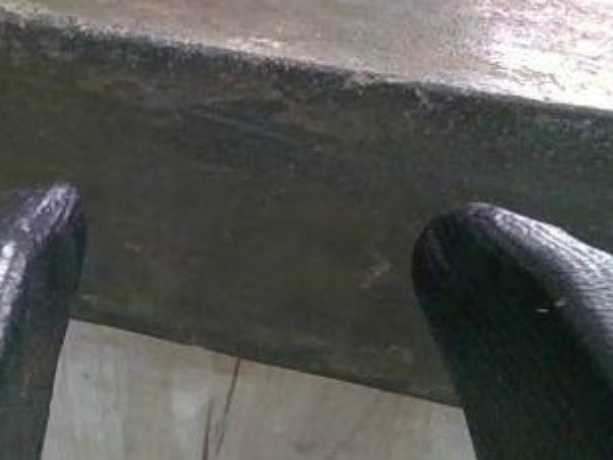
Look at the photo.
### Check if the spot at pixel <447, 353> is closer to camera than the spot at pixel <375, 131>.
yes

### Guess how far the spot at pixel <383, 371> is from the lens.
about 6.9 inches

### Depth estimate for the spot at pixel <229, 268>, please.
about 6.4 inches

